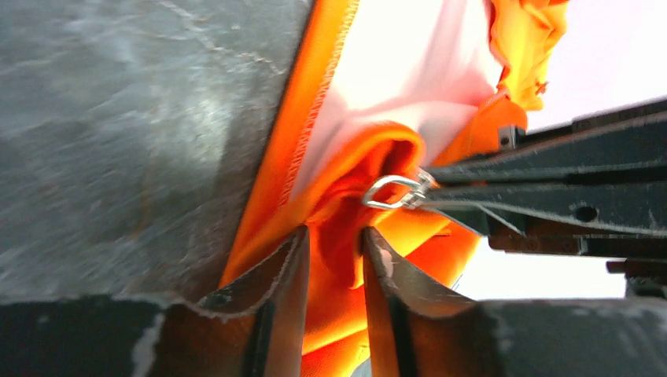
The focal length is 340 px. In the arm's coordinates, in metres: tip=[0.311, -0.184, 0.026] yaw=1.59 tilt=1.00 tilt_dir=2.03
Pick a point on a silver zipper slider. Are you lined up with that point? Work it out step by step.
Silver zipper slider: at (413, 198)
Where the gripper would land, going straight down: (328, 229)
Error right in the image ≈ 0.037 m
Error up in the image ≈ 0.005 m
Image right, in the arm's axes = (cos(yaw), sin(yaw)) = (cos(1.59), sin(1.59)) = (-0.019, 1.000)
Image up, in the arm's axes = (-sin(yaw), cos(yaw)) = (-1.000, -0.019)
Move = error right · image right + error up · image up = 0.037 · (-0.019, 1.000) + 0.005 · (-1.000, -0.019) = (-0.006, 0.037) m
Goal = tip + move = (0.311, -0.184) + (-0.006, 0.037) = (0.305, -0.147) m
Distance to move = √((-0.006)² + 0.037²) = 0.037 m
Lined up (within 0.02 m)? 0.037 ≥ 0.02, so no
